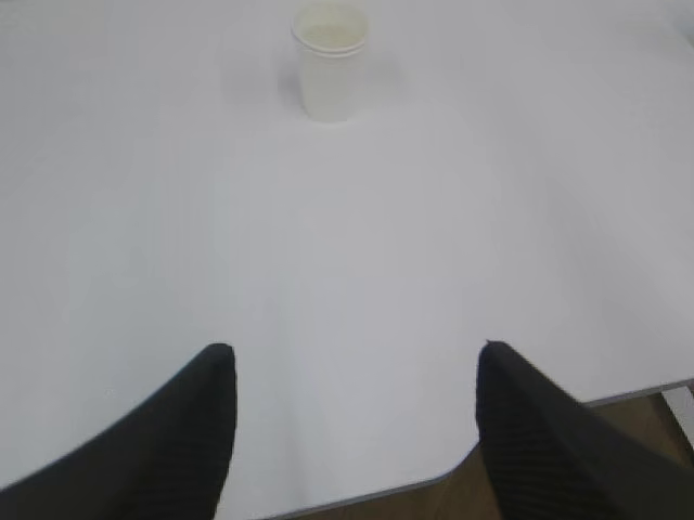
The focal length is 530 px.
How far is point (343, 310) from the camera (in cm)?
39.9
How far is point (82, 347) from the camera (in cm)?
37.6
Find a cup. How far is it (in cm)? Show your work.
Position in the image: (329, 29)
Edge pixels: (299, 61), (361, 61)
Size in pixels = 361 - 299 = 62 px
Actual size ≈ 5.6 cm
Distance = focal length × actual size / size in pixels = 530 × 5.6 / 62 = 47.9 cm
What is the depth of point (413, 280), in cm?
41.8
